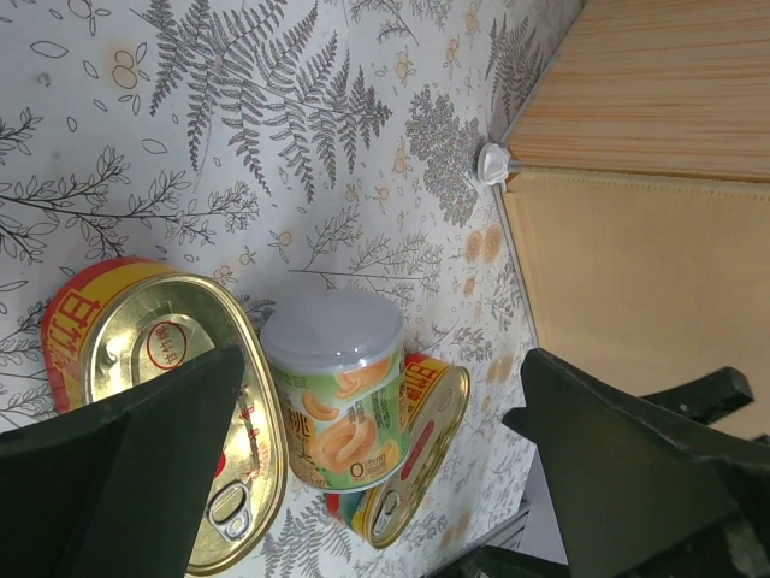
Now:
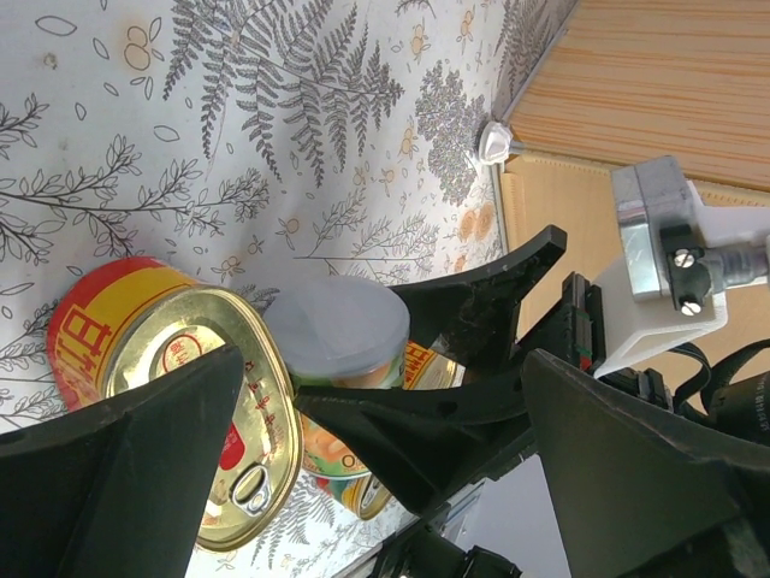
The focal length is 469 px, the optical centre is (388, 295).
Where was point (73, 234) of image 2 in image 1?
[66, 236]
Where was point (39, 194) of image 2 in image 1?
[33, 198]
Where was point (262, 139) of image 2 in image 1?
[249, 154]
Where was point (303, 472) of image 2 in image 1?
[309, 493]
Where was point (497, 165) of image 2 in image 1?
[498, 185]
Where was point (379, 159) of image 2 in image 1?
[371, 177]
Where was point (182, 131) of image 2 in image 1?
[169, 145]
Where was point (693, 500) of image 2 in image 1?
on the gripper
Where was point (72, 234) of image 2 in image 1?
[65, 236]
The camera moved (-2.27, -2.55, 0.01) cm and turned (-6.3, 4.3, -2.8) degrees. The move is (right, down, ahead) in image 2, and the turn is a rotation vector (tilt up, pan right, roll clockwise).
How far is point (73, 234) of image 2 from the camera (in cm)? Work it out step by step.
Same point in image 1: (66, 236)
Lens distortion: small
With the camera's turn undone = (66, 236) rotated by (6.3, -4.3, 2.8) degrees = (8, 160)
Disparity in y = 160 - 234 = -74 px
Pixels from centre = 160 - 295 = -135 px
Depth = (focal length * move down - pixels from centre * move ahead) / disparity = (469 * (-2.55) - (-135) * 0.01) / (-74) = (-1195.95 - (-1.35)) / (-74) = -1194.6 / (-74) = 16.1 cm
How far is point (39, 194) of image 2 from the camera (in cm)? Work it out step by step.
Same point in image 1: (33, 198)
Lens distortion: small
With the camera's turn undone = (33, 198) rotated by (6.3, -4.3, 2.8) degrees = (-32, 114)
Disparity in y = 114 - 194 = -80 px
Pixels from centre = 114 - 295 = -181 px
Depth = (focal length * move down - pixels from centre * move ahead) / disparity = (469 * (-2.55) - (-181) * 0.01) / (-80) = (-1195.95 - (-1.81)) / (-80) = -1194.14 / (-80) = 14.9 cm
